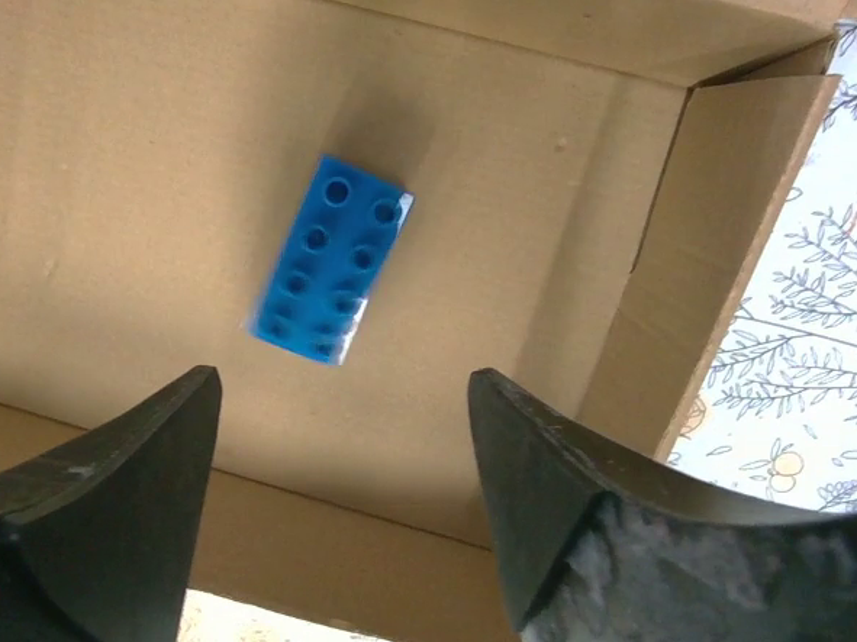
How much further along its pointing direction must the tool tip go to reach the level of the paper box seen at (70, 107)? 114 millimetres
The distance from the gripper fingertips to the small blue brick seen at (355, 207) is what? 69 millimetres
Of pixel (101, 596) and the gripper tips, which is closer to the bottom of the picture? pixel (101, 596)
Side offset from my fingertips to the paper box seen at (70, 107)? left: 98 millimetres
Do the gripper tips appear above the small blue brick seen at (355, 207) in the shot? no
